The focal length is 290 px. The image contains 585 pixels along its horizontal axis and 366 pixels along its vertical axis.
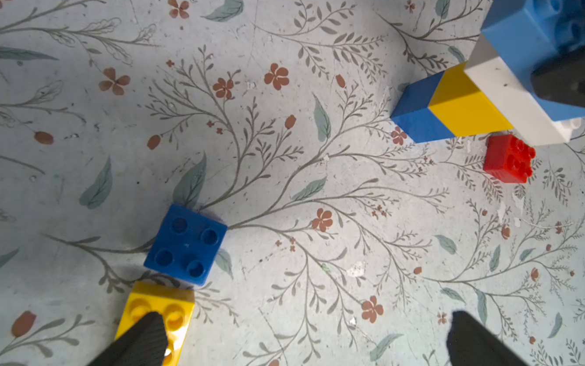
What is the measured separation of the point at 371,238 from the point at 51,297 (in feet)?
0.621

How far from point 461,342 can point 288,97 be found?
0.506 feet

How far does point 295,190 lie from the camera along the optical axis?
0.198 metres

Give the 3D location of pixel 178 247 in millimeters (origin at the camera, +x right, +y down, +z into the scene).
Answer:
(-58, 30, 157)

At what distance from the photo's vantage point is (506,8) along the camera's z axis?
0.102 meters

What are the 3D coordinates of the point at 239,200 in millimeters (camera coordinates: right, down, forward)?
(-33, 10, 186)

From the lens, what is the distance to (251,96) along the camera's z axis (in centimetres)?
18.7

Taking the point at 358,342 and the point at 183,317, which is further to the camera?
the point at 358,342

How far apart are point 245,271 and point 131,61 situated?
132 millimetres

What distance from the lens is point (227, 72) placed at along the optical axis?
0.181m

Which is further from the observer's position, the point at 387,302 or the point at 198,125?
the point at 387,302

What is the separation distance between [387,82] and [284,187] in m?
0.113

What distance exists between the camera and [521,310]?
27.7 cm

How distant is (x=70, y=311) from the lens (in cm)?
15.8

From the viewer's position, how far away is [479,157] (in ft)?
0.843

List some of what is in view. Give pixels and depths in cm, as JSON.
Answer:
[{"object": "yellow oblong brick", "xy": [172, 299], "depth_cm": 15.8}, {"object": "small blue square brick", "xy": [186, 243], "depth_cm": 15.8}, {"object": "yellow block", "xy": [469, 102], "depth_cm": 16.1}]

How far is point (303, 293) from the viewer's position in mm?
201

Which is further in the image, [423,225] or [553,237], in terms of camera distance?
[553,237]
